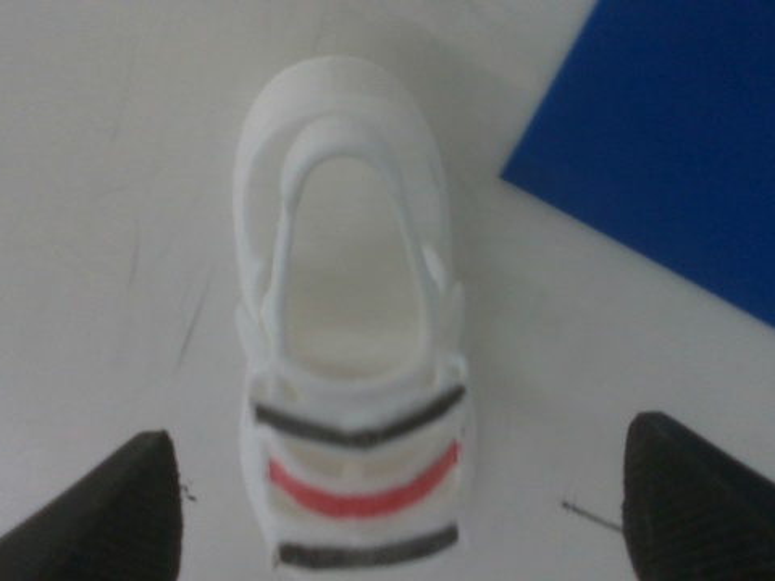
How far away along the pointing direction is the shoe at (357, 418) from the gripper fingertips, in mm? 41 mm
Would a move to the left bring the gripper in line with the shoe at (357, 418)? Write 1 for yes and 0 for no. 1
